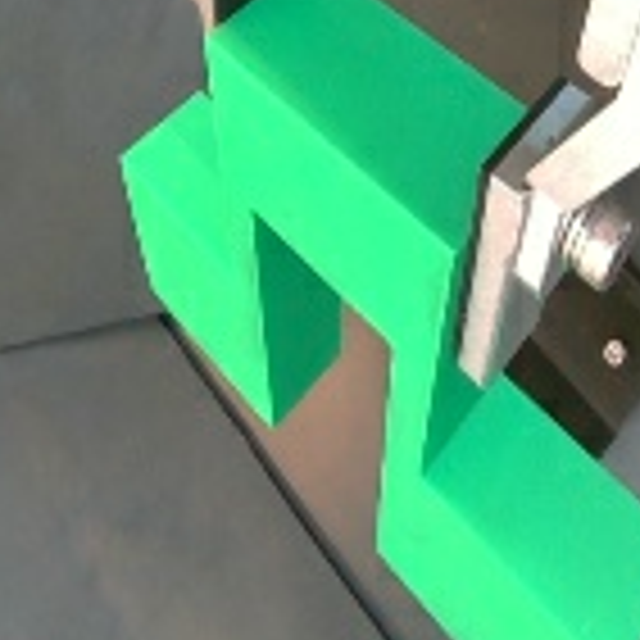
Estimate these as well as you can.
**Question:** Depth to point x=506, y=515, please. In cm, please. Return JSON.
**Answer:** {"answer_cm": 15.2}

**Question:** Using depth, how far is point x=83, y=487 from point x=474, y=79, in cm? Return JSON.
**Answer:** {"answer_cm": 41.9}

**Question:** Which sits further from the lens, point x=487, y=351 or point x=383, y=501? Return JSON.
**Answer:** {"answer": "point x=383, y=501"}

**Question:** Estimate the distance from the camera to point x=270, y=310. In cm, please. Return JSON.
**Answer:** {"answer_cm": 18.3}

**Question:** Please report the distance between the lens and point x=34, y=524. In cm, please. Return JSON.
**Answer:** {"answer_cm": 47.5}

**Question:** How far does point x=83, y=487 lie from the point of view of this shot, in cm? Return JSON.
**Answer:** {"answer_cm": 48.7}

**Question:** Is point x=474, y=79 less than 20 centimeters out from the lens? Return JSON.
**Answer:** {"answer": true}

